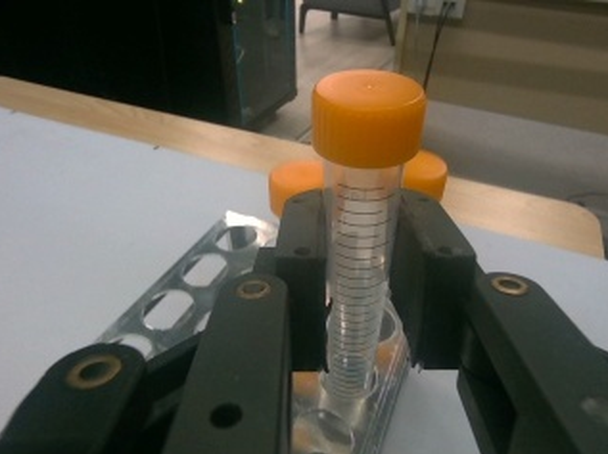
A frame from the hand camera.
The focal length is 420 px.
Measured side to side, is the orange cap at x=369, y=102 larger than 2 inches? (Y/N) N.
